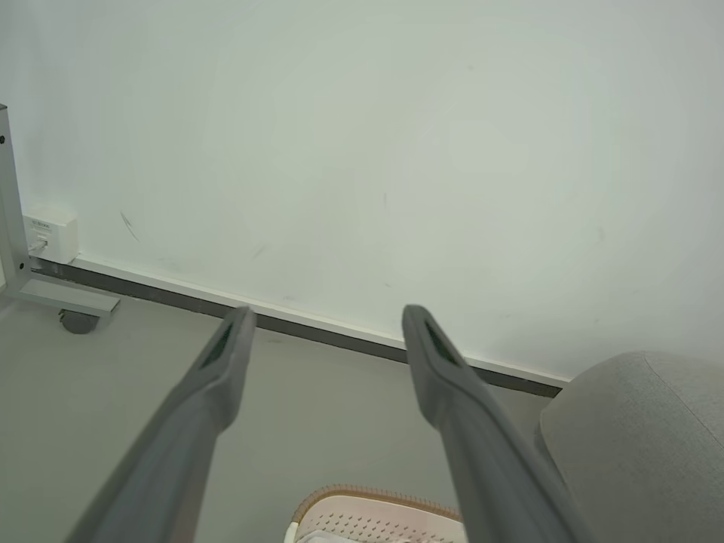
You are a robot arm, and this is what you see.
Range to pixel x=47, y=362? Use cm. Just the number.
55.3

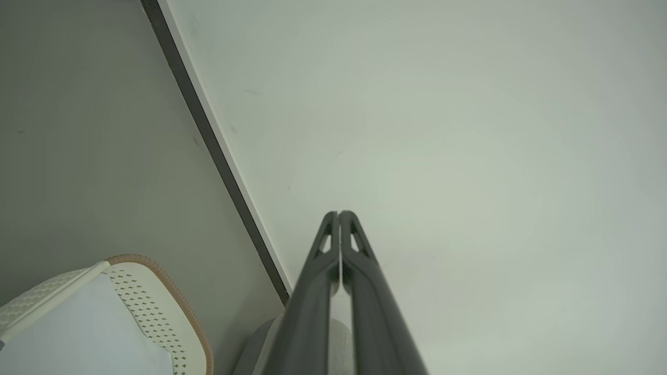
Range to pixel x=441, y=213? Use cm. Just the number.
73.2

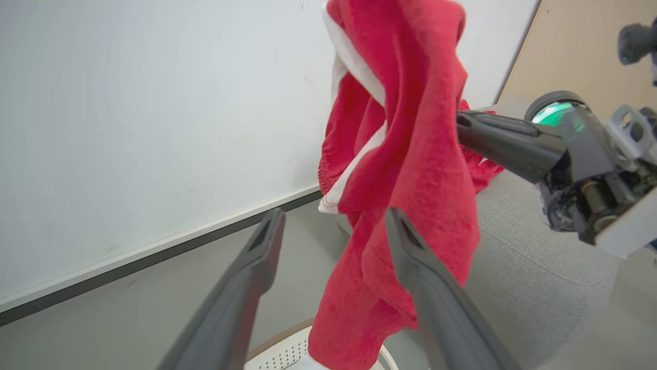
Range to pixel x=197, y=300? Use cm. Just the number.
59.9

